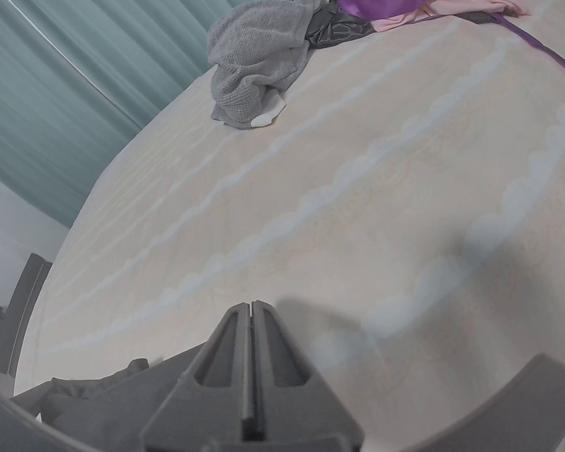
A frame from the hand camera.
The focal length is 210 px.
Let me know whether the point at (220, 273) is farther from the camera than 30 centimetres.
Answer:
No.
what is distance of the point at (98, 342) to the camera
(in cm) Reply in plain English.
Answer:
Estimated at 16.7 centimetres.
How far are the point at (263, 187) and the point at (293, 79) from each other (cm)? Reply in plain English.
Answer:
Roughly 18.1 centimetres in a straight line.
